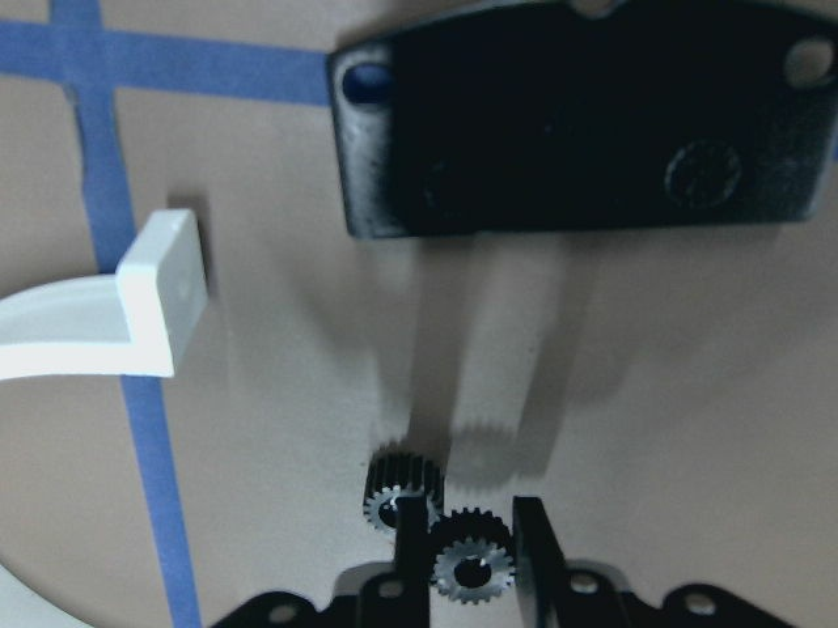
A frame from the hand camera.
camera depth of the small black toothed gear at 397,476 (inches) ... 6
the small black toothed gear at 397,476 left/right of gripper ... left
